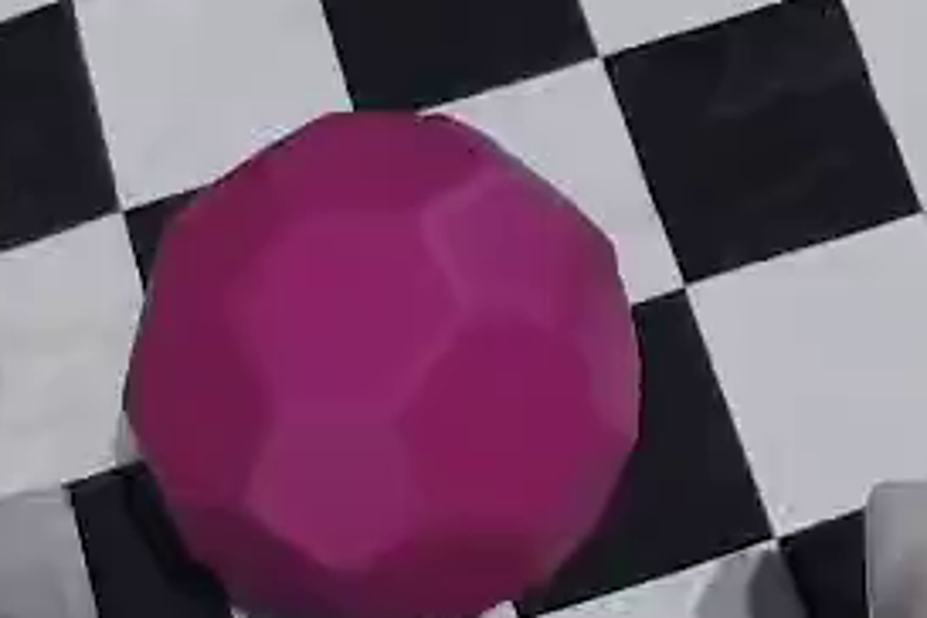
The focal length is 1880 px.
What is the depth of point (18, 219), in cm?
14.0
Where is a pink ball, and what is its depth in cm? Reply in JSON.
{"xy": [382, 382], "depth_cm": 10.6}
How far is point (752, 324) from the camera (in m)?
0.141
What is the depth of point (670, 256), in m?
0.142
